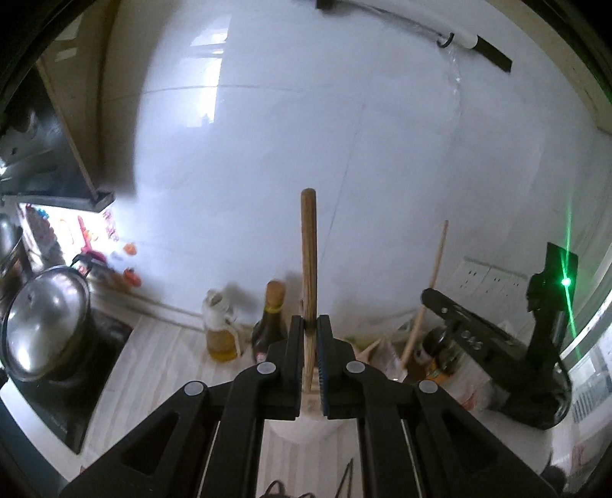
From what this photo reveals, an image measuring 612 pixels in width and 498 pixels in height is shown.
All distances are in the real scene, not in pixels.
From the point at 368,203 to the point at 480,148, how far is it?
0.638 ft

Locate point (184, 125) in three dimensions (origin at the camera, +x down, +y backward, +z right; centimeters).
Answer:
(-18.5, -24.7, -16.6)

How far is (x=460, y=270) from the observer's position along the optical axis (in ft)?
1.192

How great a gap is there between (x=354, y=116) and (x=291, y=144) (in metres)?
0.086

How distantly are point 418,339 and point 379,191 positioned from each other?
339 mm

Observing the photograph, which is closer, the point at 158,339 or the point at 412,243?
the point at 412,243

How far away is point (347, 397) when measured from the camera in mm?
68

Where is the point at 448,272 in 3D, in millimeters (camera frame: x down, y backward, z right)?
(20, -369, 256)

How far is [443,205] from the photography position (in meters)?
0.297

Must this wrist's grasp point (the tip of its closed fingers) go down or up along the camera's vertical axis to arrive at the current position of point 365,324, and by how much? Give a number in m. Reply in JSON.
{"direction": "down", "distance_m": 0.094}

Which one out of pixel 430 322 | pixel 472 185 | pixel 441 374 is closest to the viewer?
pixel 472 185

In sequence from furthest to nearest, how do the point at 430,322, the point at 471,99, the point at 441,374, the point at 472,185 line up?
the point at 430,322 → the point at 441,374 → the point at 472,185 → the point at 471,99

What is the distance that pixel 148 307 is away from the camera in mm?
477

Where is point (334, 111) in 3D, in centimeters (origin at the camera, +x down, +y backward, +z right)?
(-17.9, -23.6, 3.2)

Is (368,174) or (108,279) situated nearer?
(368,174)

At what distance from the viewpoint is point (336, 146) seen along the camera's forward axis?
0.264 meters

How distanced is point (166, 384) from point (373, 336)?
1.443ft

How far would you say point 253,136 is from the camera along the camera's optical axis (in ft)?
0.856

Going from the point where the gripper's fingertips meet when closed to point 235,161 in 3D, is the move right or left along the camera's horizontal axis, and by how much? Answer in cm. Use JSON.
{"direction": "left", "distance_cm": 9.5}

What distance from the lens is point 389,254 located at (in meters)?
0.356

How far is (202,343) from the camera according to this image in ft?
1.549

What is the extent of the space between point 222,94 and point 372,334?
0.479m

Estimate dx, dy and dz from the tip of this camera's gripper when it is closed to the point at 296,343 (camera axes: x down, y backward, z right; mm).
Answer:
(-1, 37, -4)

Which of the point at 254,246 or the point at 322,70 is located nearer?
the point at 322,70

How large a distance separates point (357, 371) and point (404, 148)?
0.279 m

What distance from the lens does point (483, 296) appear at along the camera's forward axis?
0.397 metres

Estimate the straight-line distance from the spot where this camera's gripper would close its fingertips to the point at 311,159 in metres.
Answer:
0.221
